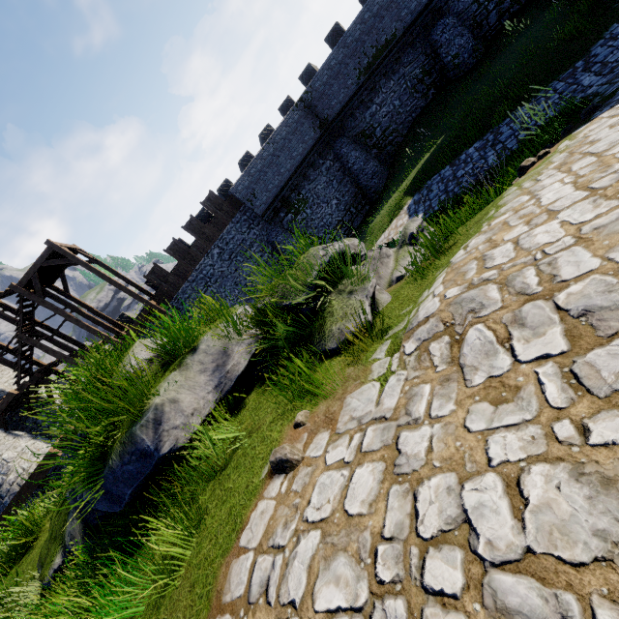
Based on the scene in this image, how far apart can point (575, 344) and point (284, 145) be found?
2304 cm

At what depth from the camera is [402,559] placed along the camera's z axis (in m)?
1.37

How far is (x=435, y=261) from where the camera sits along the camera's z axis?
14.2ft

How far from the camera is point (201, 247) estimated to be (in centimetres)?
2072

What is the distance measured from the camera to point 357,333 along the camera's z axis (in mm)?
3521

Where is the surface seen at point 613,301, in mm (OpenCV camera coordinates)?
(1544, -42, 1571)

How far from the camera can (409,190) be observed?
14469 millimetres

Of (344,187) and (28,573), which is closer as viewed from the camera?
(28,573)

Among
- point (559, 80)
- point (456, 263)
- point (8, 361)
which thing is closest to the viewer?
point (456, 263)

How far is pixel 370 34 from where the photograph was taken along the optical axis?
1855cm

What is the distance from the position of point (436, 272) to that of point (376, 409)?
226 centimetres

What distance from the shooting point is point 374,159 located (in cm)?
2292

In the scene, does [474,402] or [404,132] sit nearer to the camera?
[474,402]

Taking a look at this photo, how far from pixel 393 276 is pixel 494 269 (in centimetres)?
332

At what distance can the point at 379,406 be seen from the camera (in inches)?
96.1

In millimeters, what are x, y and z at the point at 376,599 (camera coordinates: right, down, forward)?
(291, 1256, 1342)

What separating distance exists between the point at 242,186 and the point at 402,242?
17.1 metres

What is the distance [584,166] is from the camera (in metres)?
3.23

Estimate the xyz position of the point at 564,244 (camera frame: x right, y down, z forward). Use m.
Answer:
(1.82, -0.47, 2.21)

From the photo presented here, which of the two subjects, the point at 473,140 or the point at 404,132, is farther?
the point at 404,132

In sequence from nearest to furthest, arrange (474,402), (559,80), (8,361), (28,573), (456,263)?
1. (474,402)
2. (456,263)
3. (28,573)
4. (559,80)
5. (8,361)

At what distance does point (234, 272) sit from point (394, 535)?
21312 mm

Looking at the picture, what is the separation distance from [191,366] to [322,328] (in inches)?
74.7
